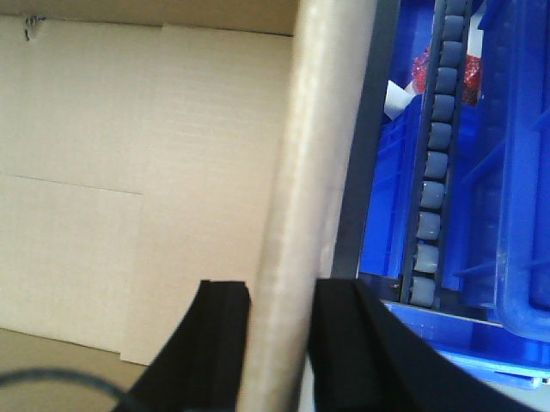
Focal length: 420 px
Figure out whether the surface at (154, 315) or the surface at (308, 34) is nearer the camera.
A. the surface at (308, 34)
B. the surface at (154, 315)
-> A
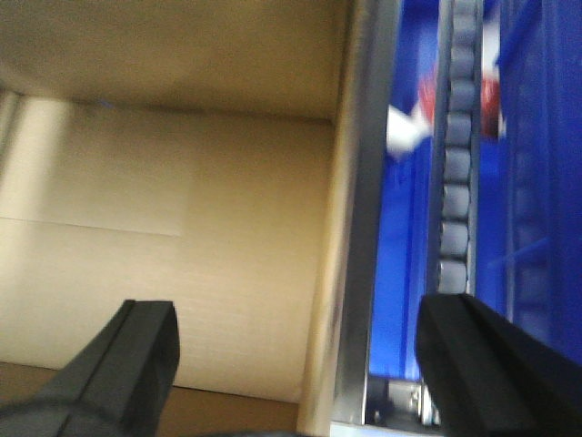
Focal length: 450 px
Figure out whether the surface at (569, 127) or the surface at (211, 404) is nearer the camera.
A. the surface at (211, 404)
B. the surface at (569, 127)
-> B
